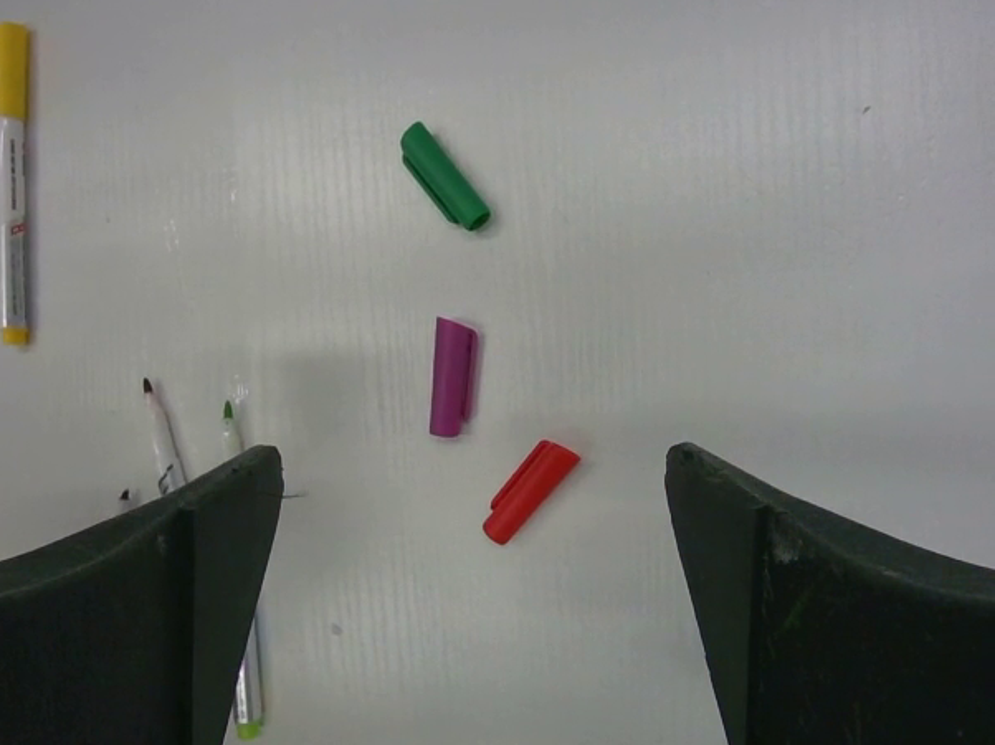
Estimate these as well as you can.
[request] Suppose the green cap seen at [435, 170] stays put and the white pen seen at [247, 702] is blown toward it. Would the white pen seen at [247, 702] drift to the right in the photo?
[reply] yes
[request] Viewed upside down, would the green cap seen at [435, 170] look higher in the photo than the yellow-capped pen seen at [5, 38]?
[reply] yes
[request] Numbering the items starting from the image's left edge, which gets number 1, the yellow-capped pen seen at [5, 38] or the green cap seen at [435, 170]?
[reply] the yellow-capped pen
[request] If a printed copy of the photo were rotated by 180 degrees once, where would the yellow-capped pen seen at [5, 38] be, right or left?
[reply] right
